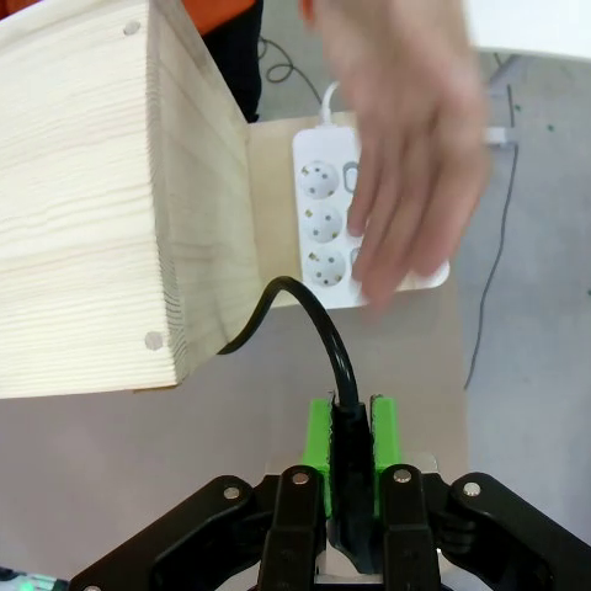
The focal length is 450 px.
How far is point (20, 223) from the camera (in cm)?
16.2
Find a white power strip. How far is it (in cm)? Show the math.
Location: (326, 150)
Edge pixels: (325, 124), (332, 308)
Apparent size = √((332 − 325)² + (308 − 124)²) = 184 px
Real size ≈ 17.9 cm
Distance = focal length × real size / apparent size = 450 × 17.9 / 184 = 43.8 cm
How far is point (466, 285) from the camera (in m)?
1.457
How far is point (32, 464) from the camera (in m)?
0.513
